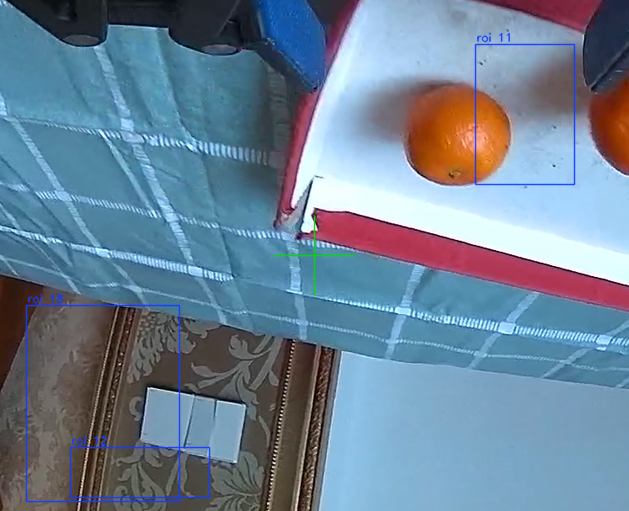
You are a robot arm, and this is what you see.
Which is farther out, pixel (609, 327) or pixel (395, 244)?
pixel (609, 327)

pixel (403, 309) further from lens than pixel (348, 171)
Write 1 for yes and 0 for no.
1

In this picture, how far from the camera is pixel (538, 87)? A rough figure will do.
around 0.24 m

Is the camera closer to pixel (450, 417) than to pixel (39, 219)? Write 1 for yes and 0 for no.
0

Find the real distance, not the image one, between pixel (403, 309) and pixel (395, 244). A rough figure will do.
around 0.19 m

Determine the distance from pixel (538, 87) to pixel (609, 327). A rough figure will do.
around 0.32 m

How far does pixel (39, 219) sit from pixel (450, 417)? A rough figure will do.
around 0.64 m

